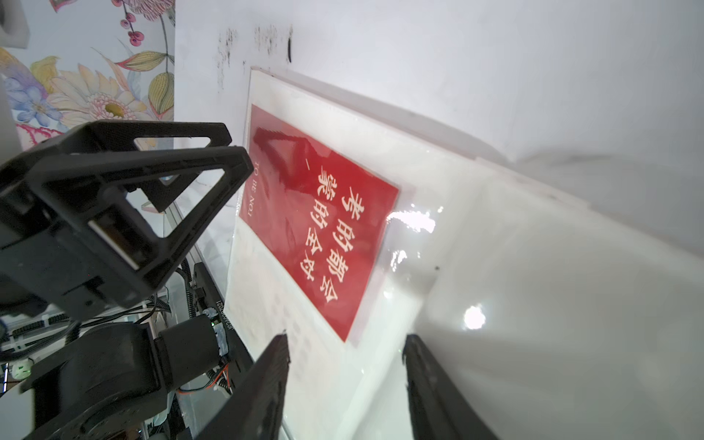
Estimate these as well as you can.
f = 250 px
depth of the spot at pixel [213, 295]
0.310 m
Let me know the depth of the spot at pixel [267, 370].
0.079 m
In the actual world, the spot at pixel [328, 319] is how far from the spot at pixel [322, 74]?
0.134 m
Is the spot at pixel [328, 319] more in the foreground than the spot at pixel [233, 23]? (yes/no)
yes
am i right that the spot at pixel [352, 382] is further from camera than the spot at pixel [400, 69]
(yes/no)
yes
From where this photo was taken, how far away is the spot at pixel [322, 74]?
0.137 m
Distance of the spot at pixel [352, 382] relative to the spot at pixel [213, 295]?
0.238 m
